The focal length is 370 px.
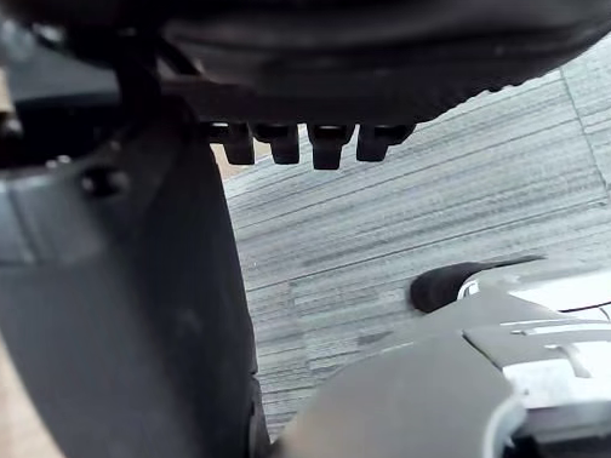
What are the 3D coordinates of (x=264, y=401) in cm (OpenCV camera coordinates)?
(-7.0, 29.9, 64.9)

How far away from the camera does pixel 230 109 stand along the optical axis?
65 mm

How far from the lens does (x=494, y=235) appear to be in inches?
21.18

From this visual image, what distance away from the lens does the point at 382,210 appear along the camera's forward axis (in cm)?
59.7

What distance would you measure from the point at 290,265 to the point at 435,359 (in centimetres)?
56.6

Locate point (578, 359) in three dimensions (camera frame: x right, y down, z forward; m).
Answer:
(0.058, 0.027, 0.079)

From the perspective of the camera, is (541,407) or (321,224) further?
(321,224)

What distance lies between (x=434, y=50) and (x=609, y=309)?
217 mm

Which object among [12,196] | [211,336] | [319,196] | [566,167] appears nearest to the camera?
[12,196]

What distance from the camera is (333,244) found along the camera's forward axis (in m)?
0.622

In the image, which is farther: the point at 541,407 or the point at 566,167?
the point at 566,167

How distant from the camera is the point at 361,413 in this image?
74 mm

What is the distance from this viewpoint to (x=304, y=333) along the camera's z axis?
63.1 cm

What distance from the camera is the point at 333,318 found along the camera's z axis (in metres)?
0.615

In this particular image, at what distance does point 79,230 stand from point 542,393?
0.271 ft

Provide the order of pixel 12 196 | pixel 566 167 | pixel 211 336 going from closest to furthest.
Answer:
pixel 12 196, pixel 211 336, pixel 566 167

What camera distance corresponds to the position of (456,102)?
72 millimetres

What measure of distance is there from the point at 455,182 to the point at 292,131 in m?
0.519

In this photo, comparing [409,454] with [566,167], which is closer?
[409,454]

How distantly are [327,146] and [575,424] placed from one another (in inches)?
3.31

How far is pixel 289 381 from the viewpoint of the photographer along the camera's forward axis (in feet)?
2.086

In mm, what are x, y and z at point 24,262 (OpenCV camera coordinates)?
(-34, 4, 45)
